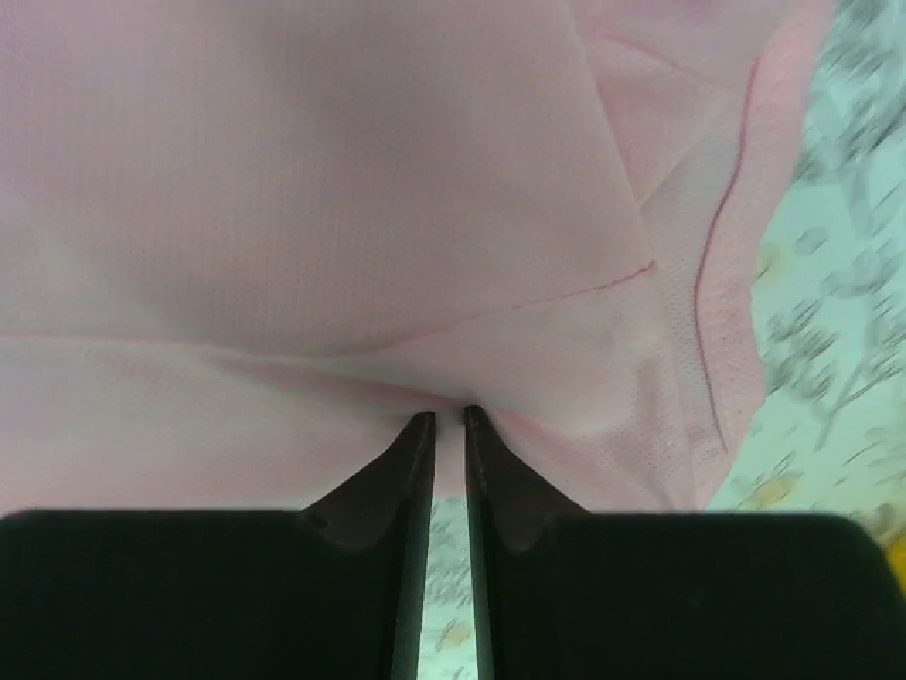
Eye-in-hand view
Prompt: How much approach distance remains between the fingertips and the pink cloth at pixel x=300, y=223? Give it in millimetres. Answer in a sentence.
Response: The along-axis distance from the fingertips to the pink cloth at pixel x=300, y=223 works out to 13 millimetres.

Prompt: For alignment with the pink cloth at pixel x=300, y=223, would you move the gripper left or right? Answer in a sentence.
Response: Compared with the jaws, the pink cloth at pixel x=300, y=223 is off to the left.

